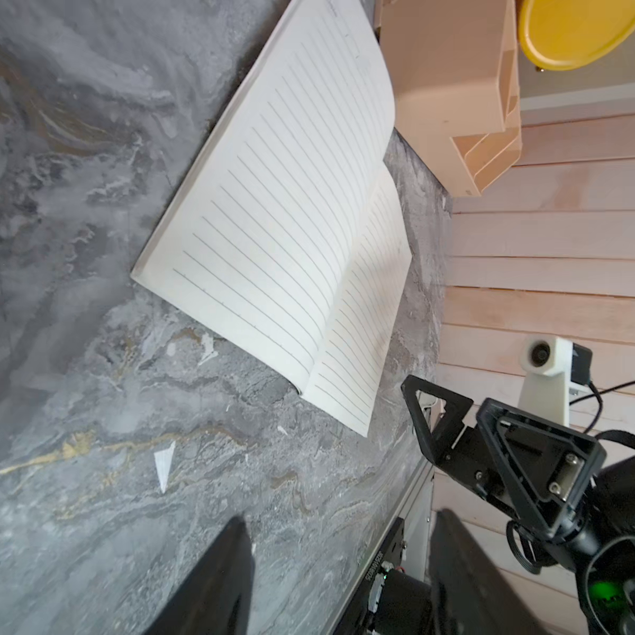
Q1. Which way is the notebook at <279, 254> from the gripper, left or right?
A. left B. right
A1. A

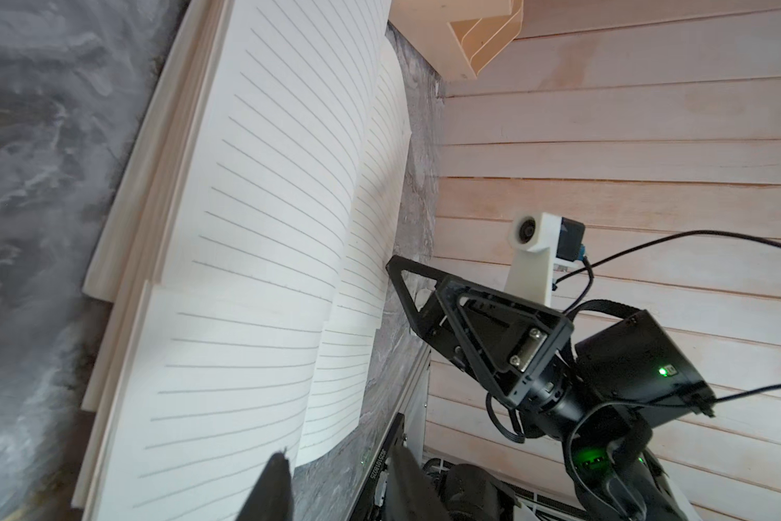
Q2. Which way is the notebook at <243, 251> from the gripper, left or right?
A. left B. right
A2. A

